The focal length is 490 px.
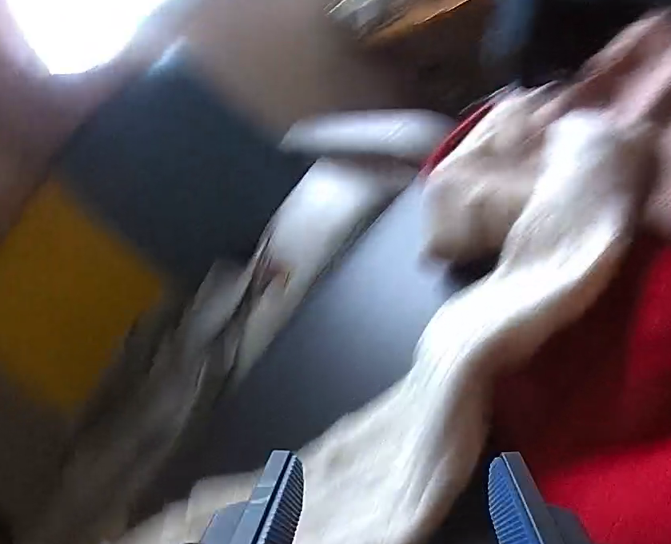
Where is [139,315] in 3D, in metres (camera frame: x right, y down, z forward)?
(-0.411, 0.081, 0.971)

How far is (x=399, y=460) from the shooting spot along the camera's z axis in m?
0.27

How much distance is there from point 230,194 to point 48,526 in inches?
32.60

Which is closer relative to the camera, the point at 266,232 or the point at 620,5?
the point at 620,5

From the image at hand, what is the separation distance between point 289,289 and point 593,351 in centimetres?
62.4

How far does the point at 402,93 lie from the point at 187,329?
2.994 ft

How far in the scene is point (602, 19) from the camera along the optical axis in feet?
0.85

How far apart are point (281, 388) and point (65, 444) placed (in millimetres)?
753

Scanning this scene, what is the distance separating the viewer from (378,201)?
2.656ft

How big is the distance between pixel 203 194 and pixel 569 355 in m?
0.90

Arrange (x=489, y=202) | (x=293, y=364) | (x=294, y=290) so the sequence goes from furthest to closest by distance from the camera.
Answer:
(x=294, y=290)
(x=293, y=364)
(x=489, y=202)

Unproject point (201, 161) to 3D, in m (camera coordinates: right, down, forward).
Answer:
(-0.282, -0.235, 0.993)

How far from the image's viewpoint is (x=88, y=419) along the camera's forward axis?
88.2cm

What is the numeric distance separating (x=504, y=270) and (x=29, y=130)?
1073mm

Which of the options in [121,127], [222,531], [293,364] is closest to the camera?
[222,531]

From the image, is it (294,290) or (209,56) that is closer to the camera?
(294,290)

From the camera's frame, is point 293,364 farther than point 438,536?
Yes

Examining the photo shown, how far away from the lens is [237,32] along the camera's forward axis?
1220mm

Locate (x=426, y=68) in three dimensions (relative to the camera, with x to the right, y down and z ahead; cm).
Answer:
(24.9, -59.9, 133.1)

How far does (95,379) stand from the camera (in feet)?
2.90

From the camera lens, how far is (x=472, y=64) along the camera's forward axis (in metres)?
1.26

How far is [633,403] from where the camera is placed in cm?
17.7

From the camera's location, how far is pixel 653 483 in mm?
146
